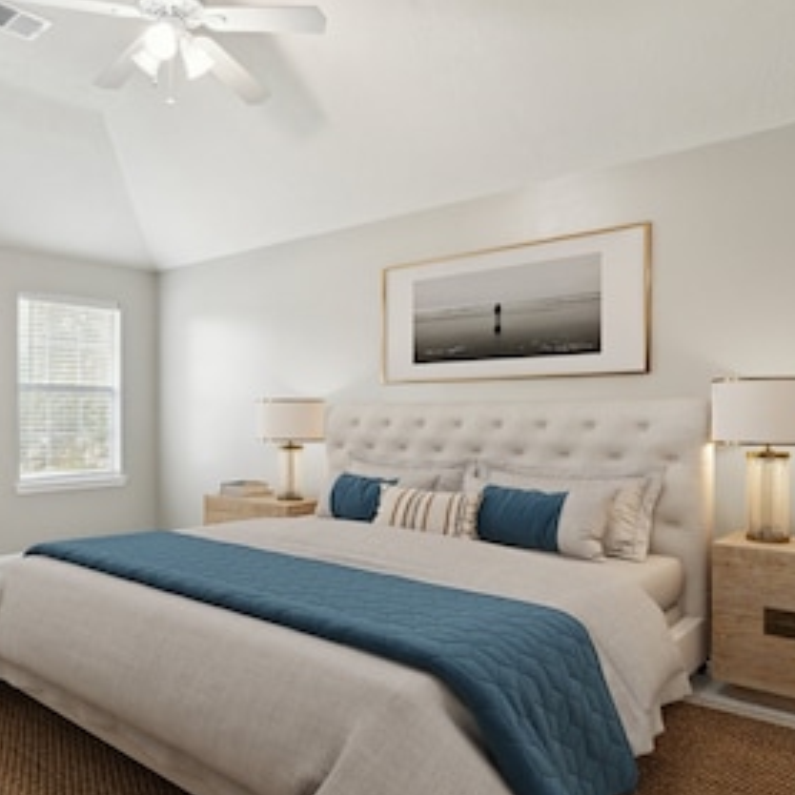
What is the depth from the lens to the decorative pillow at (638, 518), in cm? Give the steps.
Opposite edges: (645, 476), (627, 562)
Real size across the line of sight ≈ 38.9 cm
Apparent size = √((645 - 627)² + (562 - 476)²) = 88 px
Focal length ≈ 770 px
Distance from the camera = focal length · real size / apparent size = 770 · 38.9 / 88 = 340.4 cm
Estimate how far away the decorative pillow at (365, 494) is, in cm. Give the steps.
Opposite edges: (328, 513), (396, 481)
Real size across the line of sight ≈ 41.6 cm
Apparent size = √((396 - 328)² + (513 - 481)²) = 75 px
Distance from the camera = focal length · real size / apparent size = 770 · 41.6 / 75 = 427.1 cm
